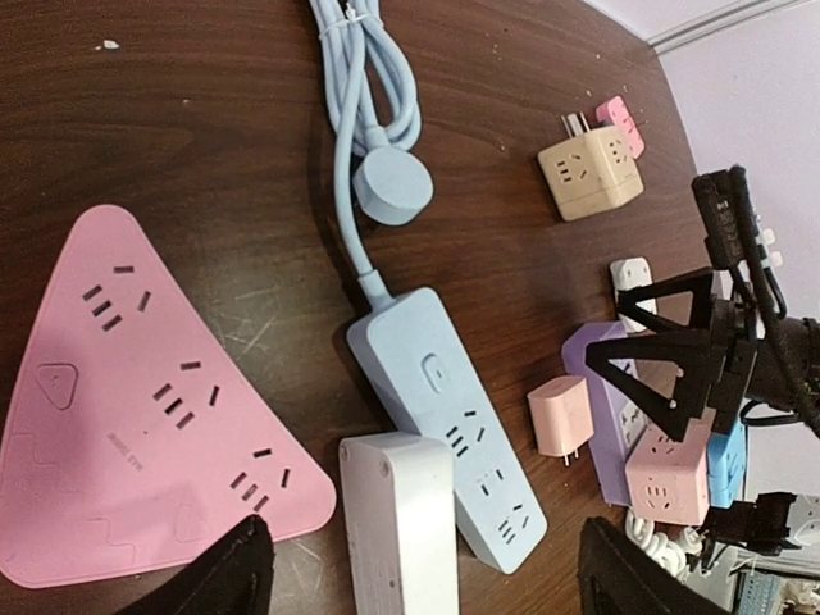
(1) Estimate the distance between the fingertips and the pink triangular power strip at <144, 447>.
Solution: ~0.10 m.
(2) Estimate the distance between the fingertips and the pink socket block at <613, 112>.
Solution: ~0.43 m.
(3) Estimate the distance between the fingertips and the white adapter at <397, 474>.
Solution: ~0.07 m.
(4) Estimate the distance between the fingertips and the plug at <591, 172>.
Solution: ~0.27 m.
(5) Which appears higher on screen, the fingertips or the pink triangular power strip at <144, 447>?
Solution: The pink triangular power strip at <144, 447>.
